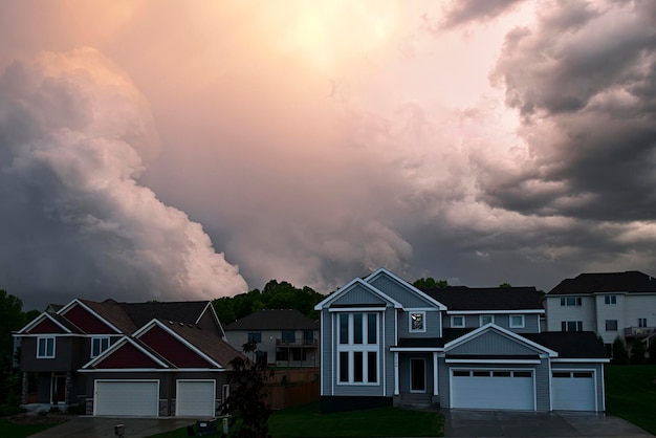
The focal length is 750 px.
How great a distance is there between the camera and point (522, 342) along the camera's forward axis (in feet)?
138

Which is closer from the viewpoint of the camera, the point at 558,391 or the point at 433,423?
the point at 433,423

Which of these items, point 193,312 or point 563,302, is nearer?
point 193,312

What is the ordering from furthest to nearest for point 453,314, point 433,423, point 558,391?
point 453,314 > point 558,391 > point 433,423

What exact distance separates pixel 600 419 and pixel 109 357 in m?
29.7

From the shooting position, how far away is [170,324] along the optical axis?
50.2m

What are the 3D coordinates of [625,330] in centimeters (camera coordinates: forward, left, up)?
(7494, -2982, -1120)

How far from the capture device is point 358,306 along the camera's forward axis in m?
45.3

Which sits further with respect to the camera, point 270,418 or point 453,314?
point 453,314

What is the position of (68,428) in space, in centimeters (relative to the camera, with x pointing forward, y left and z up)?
(4250, 1476, -1190)

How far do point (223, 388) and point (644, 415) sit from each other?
24.8 m

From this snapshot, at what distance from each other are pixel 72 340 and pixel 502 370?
29341 mm

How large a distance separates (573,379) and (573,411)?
174 cm

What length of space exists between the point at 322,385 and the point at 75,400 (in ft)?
60.5

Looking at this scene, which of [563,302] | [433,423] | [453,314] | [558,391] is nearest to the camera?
[433,423]

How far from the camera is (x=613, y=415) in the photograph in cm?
3972

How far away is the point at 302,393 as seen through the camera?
53438 mm

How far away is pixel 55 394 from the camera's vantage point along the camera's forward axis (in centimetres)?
5247

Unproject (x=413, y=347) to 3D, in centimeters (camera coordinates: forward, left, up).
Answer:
(4406, -504, -758)

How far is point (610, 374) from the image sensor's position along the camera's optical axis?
5659 centimetres

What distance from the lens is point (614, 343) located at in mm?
67375

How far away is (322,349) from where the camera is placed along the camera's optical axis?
4591 cm

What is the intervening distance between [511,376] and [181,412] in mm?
20461
